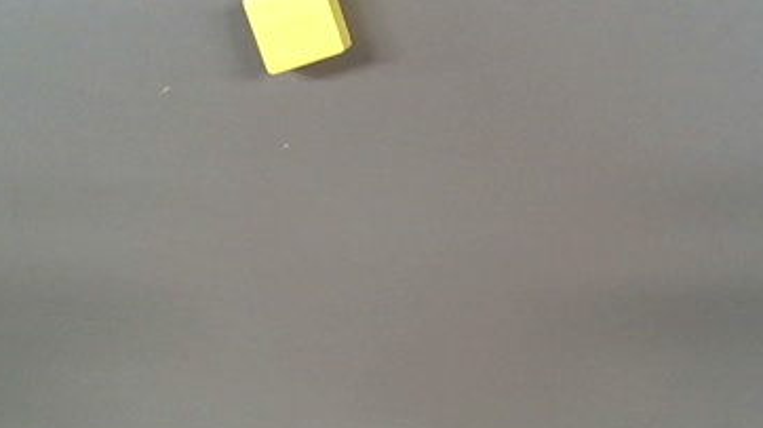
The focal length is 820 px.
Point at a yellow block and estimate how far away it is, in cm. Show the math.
Pixel: (296, 15)
Endpoints: (256, 37), (340, 9)
Apparent size = sqrt((340 - 256)**2 + (37 - 9)**2) = 89 px
Actual size ~ 5.4 cm
Distance = focal length * actual size / apparent size = 820 * 5.4 / 89 = 49.8 cm
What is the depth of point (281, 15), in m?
0.492
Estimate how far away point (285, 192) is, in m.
0.567
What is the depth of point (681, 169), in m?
0.547
